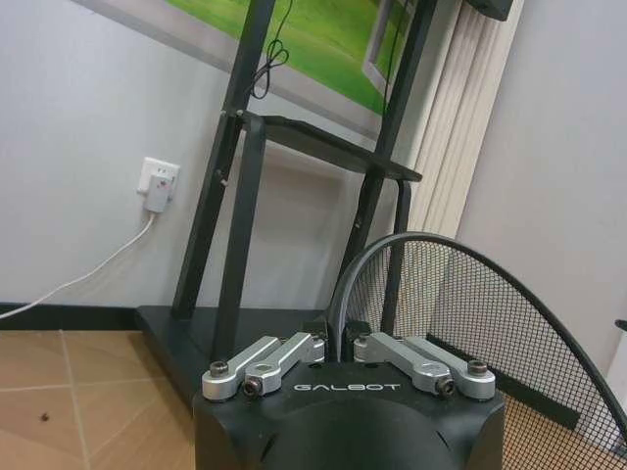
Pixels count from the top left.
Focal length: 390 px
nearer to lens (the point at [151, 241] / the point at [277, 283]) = The point at [151, 241]
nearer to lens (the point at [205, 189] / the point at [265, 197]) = The point at [205, 189]
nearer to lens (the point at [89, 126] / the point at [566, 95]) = The point at [89, 126]
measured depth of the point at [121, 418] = 0.64 metres
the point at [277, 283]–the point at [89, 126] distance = 0.65 metres
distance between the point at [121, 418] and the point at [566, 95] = 1.52 metres
